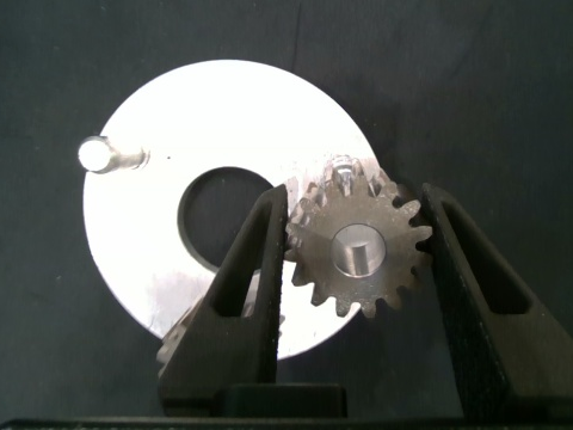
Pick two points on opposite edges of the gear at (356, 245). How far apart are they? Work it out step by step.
True size: about 3.8 cm
Edge pixels: (300, 199), (408, 288)
Size in pixels = sqrt((408 - 300)^2 + (288 - 199)^2) = 140 px
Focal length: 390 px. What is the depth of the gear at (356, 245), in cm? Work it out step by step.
Depth = focal length * true size / size in pixels = 390 * 3.8 / 140 = 10.6 cm
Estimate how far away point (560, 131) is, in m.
0.161
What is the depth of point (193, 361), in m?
0.068
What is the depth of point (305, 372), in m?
0.195
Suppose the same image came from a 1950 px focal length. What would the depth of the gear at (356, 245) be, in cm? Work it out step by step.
Depth = focal length * true size / size in pixels = 1950 * 3.8 / 140 = 52.9 cm
